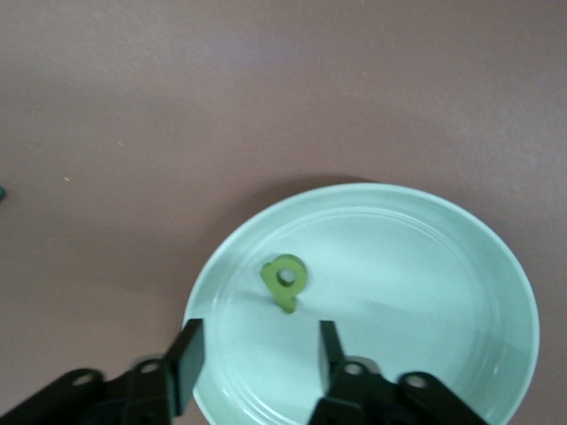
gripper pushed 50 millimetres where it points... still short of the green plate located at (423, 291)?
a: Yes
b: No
b
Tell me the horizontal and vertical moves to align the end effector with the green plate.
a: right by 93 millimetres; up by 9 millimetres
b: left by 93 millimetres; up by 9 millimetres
a
